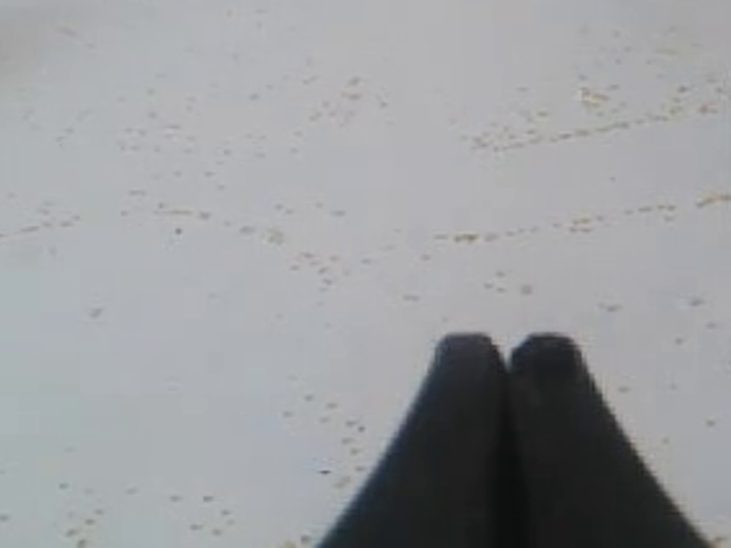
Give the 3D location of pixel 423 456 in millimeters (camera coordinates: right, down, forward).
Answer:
(4, 13, 94)

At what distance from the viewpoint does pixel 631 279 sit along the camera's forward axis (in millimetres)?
363

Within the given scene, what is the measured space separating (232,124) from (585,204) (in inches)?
6.19

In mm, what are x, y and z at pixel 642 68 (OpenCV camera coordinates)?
(97, -72, 436)

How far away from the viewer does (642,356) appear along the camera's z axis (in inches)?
13.46

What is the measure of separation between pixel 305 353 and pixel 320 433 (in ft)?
0.105

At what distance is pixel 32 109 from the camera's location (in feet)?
1.780

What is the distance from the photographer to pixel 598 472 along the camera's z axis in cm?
9.1

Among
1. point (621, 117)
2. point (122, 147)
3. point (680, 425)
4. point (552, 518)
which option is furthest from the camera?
point (122, 147)

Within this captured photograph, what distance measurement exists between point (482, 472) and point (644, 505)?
12mm

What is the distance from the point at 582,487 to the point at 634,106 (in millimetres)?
348

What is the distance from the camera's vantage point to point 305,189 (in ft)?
1.452

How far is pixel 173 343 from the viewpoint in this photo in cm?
40.4

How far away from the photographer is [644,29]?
455mm

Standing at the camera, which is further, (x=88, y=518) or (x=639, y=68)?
(x=639, y=68)

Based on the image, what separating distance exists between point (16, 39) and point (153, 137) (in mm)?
144

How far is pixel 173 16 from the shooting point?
57.4 centimetres

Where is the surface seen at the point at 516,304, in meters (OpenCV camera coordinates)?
(0.044, 0.009, 0.369)

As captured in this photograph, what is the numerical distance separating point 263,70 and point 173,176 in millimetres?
67

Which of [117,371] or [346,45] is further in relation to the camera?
[346,45]

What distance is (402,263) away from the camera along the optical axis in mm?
397

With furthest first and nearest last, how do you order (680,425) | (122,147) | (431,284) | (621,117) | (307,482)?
1. (122,147)
2. (621,117)
3. (431,284)
4. (307,482)
5. (680,425)

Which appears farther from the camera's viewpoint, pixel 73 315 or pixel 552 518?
pixel 73 315
